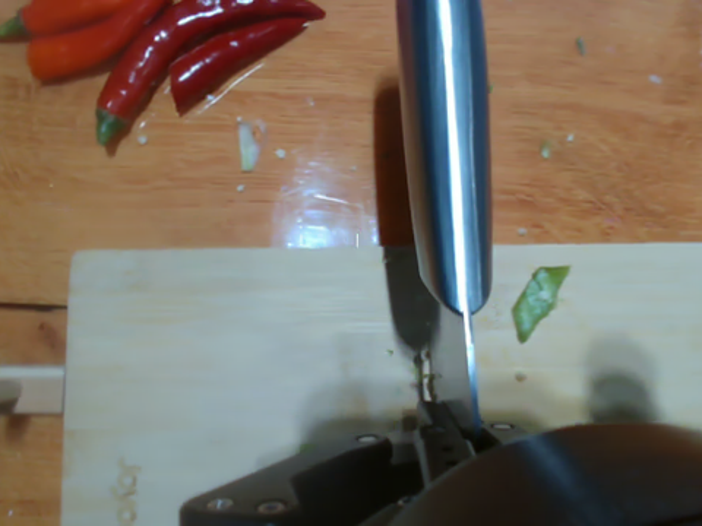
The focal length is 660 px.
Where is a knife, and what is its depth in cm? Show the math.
Position in the image: (442, 35)
Edges: (412, 218), (490, 214)
Size in pixels = sqrt((490 - 412)^2 + (218 - 214)^2) = 78 px
Physical size: about 2.0 cm
Depth = focal length * physical size / size in pixels = 660 * 2.0 / 78 = 16.9 cm
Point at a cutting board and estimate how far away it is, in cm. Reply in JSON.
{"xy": [243, 348], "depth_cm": 27.1}
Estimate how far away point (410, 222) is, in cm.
29.3
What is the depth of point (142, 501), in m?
0.264
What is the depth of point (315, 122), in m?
0.301
